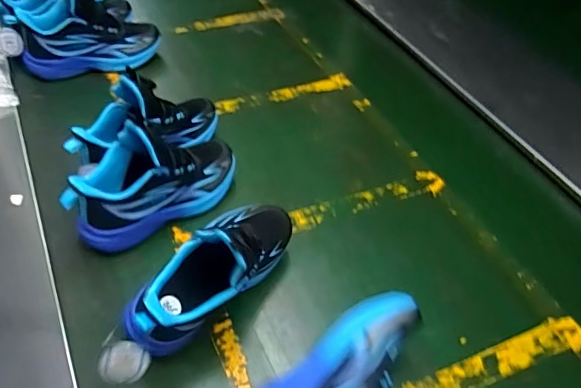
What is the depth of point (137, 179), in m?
0.639
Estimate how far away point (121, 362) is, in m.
0.496
